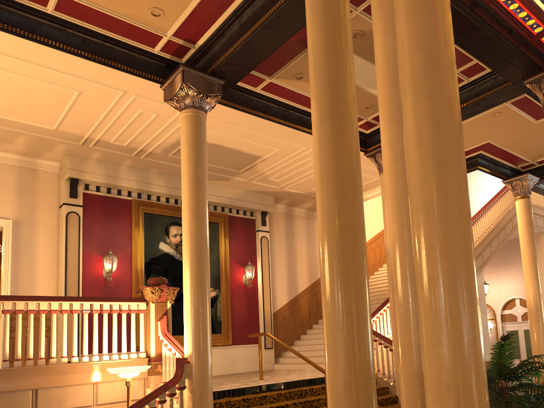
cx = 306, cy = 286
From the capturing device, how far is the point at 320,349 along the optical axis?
40.3 ft

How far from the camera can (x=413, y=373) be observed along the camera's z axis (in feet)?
12.1

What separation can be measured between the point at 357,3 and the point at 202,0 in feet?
6.05

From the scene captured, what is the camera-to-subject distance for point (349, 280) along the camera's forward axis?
126 inches

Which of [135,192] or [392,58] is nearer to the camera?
[392,58]

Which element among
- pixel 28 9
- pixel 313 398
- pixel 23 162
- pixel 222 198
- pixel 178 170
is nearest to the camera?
pixel 28 9

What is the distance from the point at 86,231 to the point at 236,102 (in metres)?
4.74

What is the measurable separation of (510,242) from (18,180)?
16388 mm

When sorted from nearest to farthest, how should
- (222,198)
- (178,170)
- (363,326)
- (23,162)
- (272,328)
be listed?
(363,326) < (23,162) < (178,170) < (222,198) < (272,328)

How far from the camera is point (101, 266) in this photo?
32.7ft

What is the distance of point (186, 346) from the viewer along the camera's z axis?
5887mm

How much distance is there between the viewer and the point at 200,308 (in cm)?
592

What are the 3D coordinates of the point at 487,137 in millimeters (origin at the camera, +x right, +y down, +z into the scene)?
(3721, -3121, 9712)

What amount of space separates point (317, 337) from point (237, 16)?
29.3 feet

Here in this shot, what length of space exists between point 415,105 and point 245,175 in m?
8.93

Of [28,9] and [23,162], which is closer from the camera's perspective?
[28,9]

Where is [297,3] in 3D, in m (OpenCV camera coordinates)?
(-0.17, -3.13, 5.11)

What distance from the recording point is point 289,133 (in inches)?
361

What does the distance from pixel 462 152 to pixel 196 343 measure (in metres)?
4.17

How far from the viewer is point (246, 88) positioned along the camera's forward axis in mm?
7248

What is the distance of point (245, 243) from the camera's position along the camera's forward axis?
12.5 meters

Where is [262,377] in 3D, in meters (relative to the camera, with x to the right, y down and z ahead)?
(-0.84, 1.74, 8.77)

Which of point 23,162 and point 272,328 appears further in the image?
point 272,328
